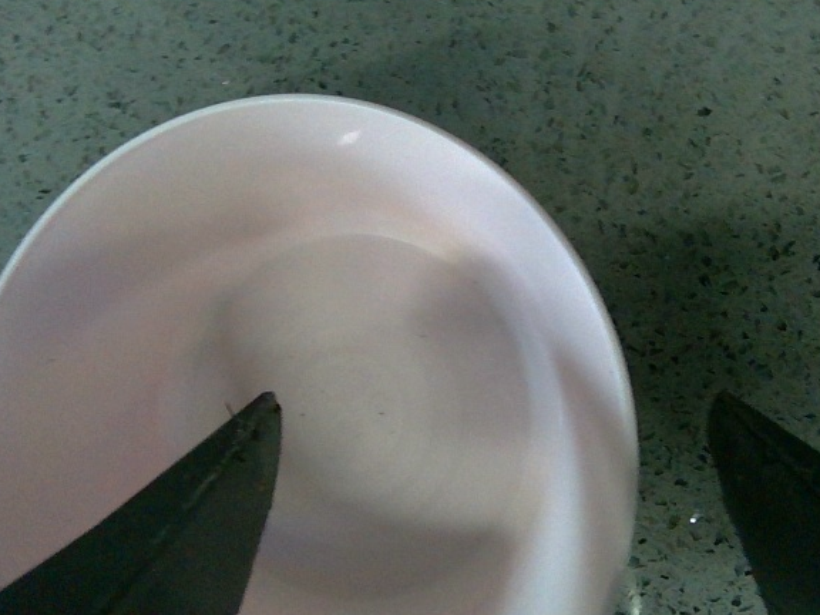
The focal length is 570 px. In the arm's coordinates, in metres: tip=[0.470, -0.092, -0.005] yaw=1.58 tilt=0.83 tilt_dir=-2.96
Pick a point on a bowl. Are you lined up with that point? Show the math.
Bowl: pixel (323, 252)
Where the gripper would land, going straight down: (506, 417)
Error right in the picture ~ -0.044 m
Error up in the picture ~ 0.039 m
Picture right, in the arm's axes = (cos(yaw), sin(yaw)) = (cos(1.58), sin(1.58)) = (-0.009, 1.000)
Picture up, in the arm's axes = (-sin(yaw), cos(yaw)) = (-1.000, -0.009)
Move = error right * picture right + error up * picture up = -0.044 * (-0.009, 1.000) + 0.039 * (-1.000, -0.009) = (-0.039, -0.044) m
Target = tip + move = (0.470, -0.092) + (-0.039, -0.044) = (0.431, -0.136) m
Length of the move = sqrt((-0.039)**2 + (-0.044)**2) = 0.059 m
Lined up (within 0.02 m)? 0.059 >= 0.02, so no
